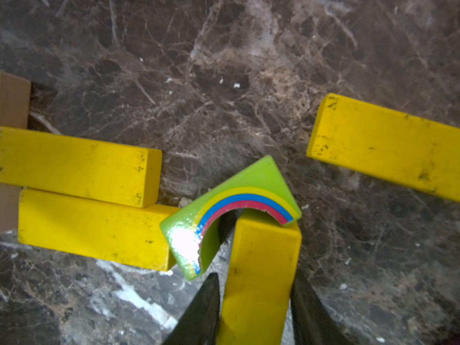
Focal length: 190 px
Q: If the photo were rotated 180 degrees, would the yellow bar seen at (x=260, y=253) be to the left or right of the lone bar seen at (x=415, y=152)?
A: Right
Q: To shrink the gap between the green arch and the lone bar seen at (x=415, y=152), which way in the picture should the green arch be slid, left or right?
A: Right
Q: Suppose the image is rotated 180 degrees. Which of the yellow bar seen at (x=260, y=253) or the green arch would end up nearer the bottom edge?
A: The green arch
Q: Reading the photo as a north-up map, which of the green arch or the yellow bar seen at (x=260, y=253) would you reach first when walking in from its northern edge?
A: The green arch
